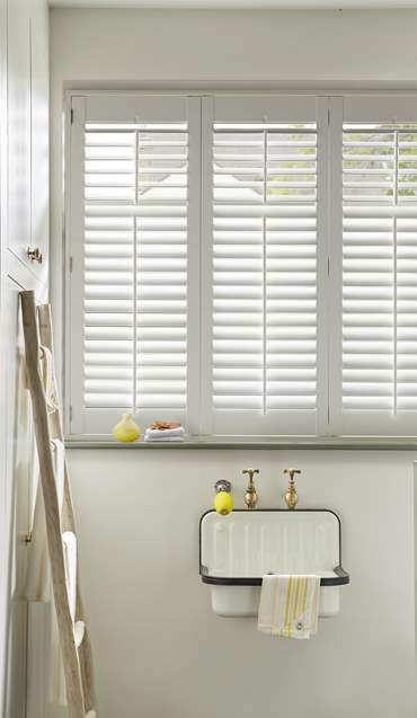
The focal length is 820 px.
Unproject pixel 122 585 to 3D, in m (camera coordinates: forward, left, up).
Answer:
(2.91, 0.31, -0.80)

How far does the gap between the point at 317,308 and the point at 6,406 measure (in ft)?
4.25

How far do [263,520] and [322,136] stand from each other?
1400 mm

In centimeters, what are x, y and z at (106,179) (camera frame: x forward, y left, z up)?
(298, 37, 65)

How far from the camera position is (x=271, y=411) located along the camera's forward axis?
2990mm

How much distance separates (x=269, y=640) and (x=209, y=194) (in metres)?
1.61

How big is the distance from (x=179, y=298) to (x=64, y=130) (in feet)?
2.42

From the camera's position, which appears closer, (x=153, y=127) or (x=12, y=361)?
(x=12, y=361)

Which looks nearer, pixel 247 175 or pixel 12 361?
pixel 12 361

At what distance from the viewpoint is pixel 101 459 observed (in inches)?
115

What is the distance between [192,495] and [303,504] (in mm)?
402

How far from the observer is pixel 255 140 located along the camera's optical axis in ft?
9.83

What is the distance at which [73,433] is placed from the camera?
117 inches

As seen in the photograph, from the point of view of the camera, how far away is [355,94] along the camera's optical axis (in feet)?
9.85

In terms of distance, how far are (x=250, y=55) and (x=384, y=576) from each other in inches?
76.3

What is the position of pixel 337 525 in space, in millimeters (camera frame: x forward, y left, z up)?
(2906, -456, -590)

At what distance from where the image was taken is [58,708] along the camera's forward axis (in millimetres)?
2830

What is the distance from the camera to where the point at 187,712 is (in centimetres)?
289

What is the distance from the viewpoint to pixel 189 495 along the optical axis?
294 centimetres

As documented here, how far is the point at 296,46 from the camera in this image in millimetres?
2992

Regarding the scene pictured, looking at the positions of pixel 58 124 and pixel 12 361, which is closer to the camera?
pixel 12 361
